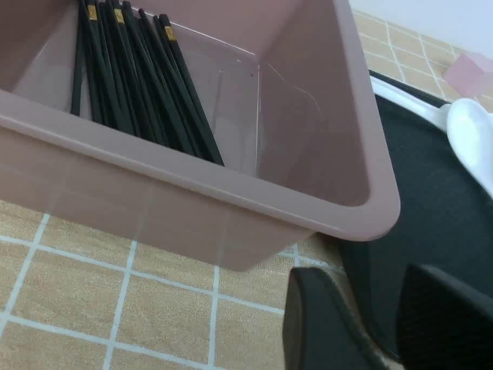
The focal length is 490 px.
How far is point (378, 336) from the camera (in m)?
0.258
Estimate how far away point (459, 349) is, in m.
0.093
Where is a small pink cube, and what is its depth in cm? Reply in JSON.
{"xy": [471, 75], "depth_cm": 50.9}
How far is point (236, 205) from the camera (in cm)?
17.9
